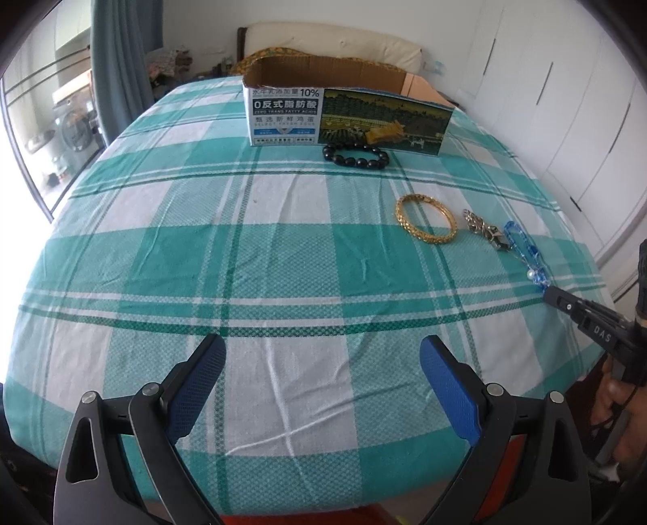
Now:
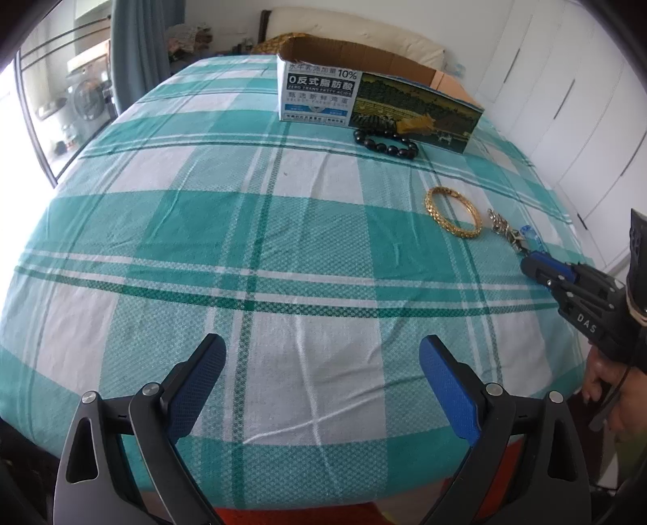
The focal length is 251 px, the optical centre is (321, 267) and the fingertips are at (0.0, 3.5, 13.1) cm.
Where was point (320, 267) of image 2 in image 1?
[287, 291]
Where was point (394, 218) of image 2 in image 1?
[361, 234]
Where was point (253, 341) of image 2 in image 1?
[229, 363]
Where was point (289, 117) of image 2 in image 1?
[259, 141]
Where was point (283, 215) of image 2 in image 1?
[252, 243]
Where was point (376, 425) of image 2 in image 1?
[346, 437]
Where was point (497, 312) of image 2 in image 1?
[475, 316]
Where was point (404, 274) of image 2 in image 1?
[372, 289]
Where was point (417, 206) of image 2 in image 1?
[387, 218]
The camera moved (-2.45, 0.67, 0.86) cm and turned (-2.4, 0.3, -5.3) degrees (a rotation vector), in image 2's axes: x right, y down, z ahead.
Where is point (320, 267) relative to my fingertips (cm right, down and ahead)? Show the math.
Same point in image 1: (287, 291)
Lens distortion: small
With the camera's turn undone = (287, 291) rotated by (2.4, -0.3, 5.3) degrees = (284, 277)
Disparity in x = 284 - 320 = -36 px
Pixels from centre = 284 - 321 = -37 px
Depth = (focal length * move right - pixels from centre * move ahead) / disparity = (251 * (-2.45) - (-37) * 0.86) / (-36) = (-614.95 - (-31.82)) / (-36) = -583.13 / (-36) = 16.2 cm
Right of the camera = (x - centre x) * depth / focal length = (320 - 321) * 16.2 / 251 = -0.1 cm
Down from the camera = (y - centre y) * depth / focal length = (267 - 267) * 16.2 / 251 = 0.0 cm
From the fingertips = (right, down, depth) - fingertips = (-0.1, 0.0, 16.2) - (0.0, 3.5, 13.1) = (-0.1, -3.5, 3.1) cm
If I closed now, would that point be between the fingertips? no
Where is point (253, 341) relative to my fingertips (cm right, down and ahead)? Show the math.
Same point in image 1: (229, 363)
Lens distortion: too large to triangulate
Estimated depth: about 12.9 cm
Right of the camera: about -3.7 cm
Down from the camera: about 4.0 cm
From the fingertips = (right, down, depth) - fingertips = (-3.7, 4.0, 12.9) - (0.0, 3.5, 13.1) = (-3.7, 0.5, -0.2) cm
If I closed now, would that point be between the fingertips? maybe
